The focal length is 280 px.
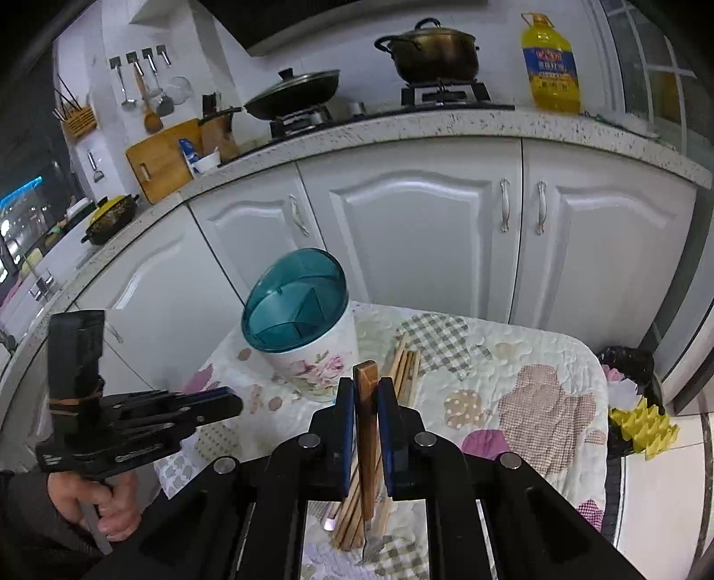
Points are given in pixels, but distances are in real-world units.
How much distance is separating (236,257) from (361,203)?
479 mm

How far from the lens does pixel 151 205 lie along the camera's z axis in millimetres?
767

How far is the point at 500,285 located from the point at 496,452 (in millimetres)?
424

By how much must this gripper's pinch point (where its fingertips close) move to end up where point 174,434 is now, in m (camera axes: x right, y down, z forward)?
(-0.119, 0.038, 0.005)

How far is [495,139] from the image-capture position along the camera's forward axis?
344 mm

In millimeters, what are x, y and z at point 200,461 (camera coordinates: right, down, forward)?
(-210, 192, 284)

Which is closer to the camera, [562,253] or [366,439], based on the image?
[366,439]

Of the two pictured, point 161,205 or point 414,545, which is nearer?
point 414,545

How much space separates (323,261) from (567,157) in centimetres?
44.1

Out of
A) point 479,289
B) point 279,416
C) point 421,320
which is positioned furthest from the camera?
point 479,289

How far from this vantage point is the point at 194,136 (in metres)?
0.83

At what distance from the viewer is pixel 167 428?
13.1cm

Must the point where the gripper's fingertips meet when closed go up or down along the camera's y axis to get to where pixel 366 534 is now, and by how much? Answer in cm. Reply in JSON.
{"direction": "down", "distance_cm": 16.4}

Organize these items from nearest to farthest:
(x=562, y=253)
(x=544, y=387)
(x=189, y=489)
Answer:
(x=189, y=489), (x=544, y=387), (x=562, y=253)

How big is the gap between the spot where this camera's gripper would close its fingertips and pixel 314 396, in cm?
19.7

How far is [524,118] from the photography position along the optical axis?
0.28m

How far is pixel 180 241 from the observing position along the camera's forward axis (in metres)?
0.70

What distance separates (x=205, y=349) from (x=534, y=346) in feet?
3.05

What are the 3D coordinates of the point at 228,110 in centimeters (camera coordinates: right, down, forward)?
(-44.7, -70.7, 66.4)

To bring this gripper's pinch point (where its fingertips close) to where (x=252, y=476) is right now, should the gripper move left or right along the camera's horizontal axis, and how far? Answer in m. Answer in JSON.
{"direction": "left", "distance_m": 0.031}

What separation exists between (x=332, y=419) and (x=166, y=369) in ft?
2.80

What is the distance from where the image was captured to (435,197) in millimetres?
470

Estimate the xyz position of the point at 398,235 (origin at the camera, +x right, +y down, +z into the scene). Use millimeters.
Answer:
(82, -171, 561)

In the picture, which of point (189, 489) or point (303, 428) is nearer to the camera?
point (189, 489)

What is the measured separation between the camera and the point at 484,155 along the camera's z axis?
14.67 inches

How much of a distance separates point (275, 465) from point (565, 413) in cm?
29.8

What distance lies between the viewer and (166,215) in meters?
0.63
